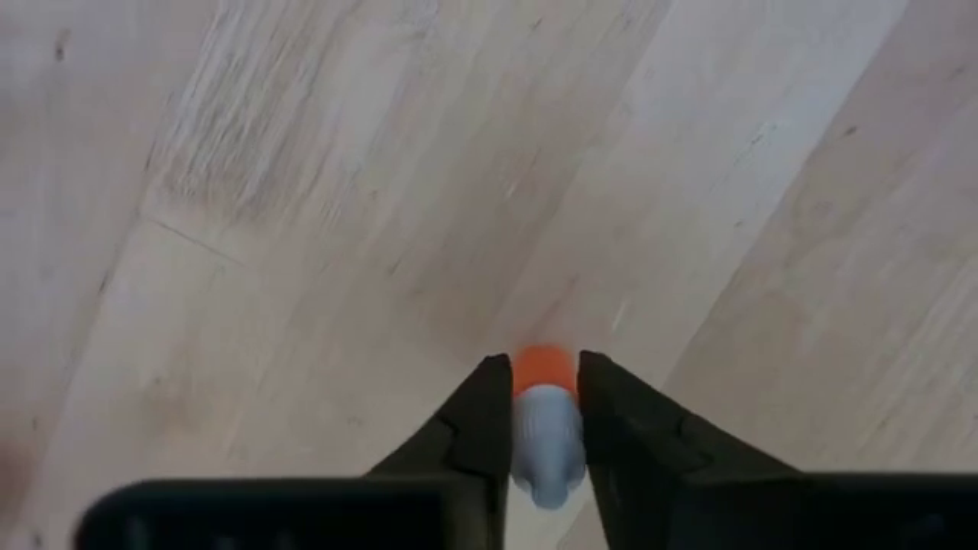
fingertips to the tiny orange-and-white bottle near (546, 420) ... 1.9 centimetres
